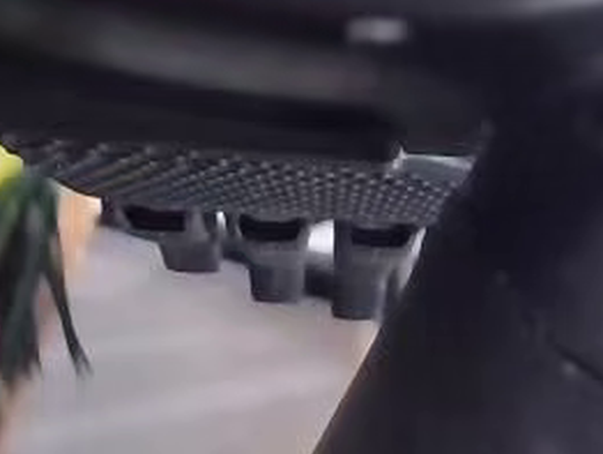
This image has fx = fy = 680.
The distance between the lens and point (562, 296) is 6cm.
The camera sees point (406, 35) at a depth of 5cm.
The z-distance from the camera to point (406, 395) is 6cm.
From the viewpoint of this photo, point (449, 335) is 6cm away.
From the lens, point (491, 164) is about 6cm away.
Point (532, 148) lies at roughly 6cm from the camera.
In this image, the depth of point (576, 65) is roughly 5cm.
